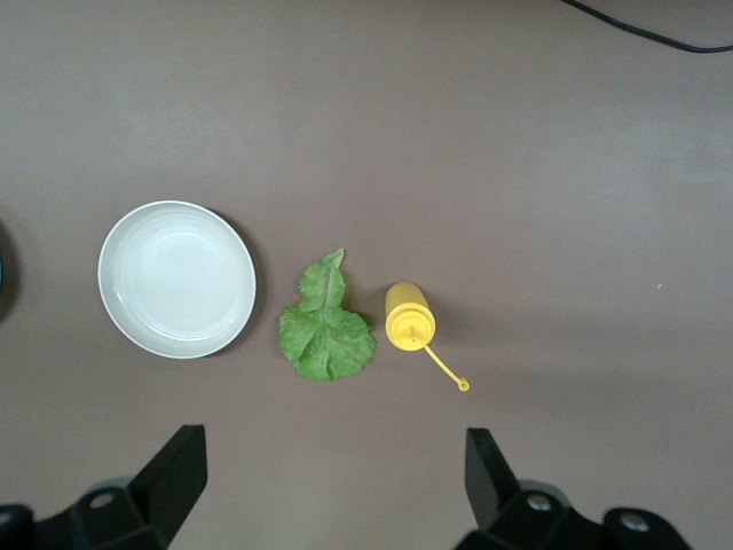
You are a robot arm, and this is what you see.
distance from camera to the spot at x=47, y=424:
24.0 inches.
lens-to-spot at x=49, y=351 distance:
23.3 inches.
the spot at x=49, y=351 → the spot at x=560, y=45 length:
29.7 inches.
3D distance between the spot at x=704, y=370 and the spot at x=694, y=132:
11.7 inches.
